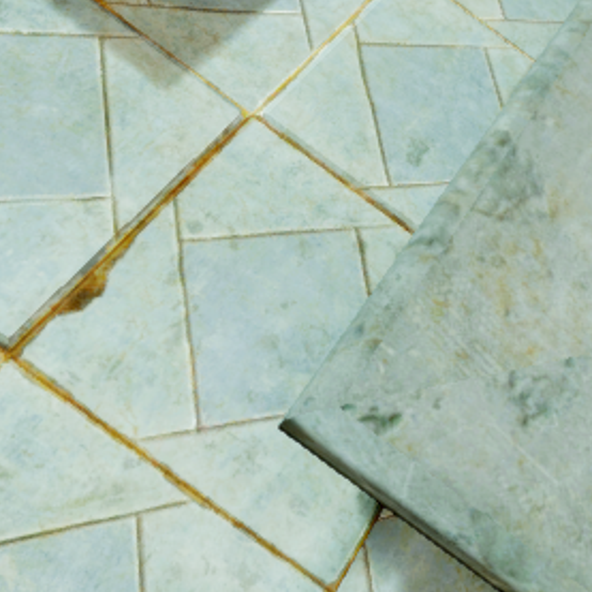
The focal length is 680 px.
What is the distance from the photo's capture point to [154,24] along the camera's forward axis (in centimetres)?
221

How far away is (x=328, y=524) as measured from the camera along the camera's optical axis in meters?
1.87

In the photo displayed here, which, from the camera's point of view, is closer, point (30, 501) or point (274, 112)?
point (30, 501)

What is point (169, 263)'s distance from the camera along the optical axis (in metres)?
1.99

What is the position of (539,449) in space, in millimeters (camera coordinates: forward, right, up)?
(1374, 492, -305)

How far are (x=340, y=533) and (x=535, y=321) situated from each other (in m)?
0.78

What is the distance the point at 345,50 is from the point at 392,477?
150 cm

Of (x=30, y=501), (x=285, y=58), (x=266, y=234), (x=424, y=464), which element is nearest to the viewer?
(x=424, y=464)

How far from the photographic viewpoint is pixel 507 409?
1388mm

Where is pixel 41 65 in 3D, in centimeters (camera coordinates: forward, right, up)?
(208, -72, 68)

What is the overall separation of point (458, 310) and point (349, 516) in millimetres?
711

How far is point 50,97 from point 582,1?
157cm

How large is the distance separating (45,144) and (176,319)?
613 mm

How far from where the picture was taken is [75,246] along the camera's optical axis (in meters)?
1.95

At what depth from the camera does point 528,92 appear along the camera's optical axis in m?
1.63

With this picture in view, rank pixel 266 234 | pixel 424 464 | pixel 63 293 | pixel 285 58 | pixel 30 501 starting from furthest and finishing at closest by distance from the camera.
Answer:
pixel 285 58
pixel 266 234
pixel 63 293
pixel 30 501
pixel 424 464

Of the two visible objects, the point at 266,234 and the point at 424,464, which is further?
the point at 266,234

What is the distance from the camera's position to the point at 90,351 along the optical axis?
1906mm

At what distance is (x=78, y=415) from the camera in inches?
73.3

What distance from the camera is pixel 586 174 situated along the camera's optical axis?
1582 millimetres

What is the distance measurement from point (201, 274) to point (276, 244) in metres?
0.22

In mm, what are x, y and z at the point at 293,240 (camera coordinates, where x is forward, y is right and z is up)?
(2062, 3, 172)

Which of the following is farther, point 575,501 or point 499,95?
point 499,95
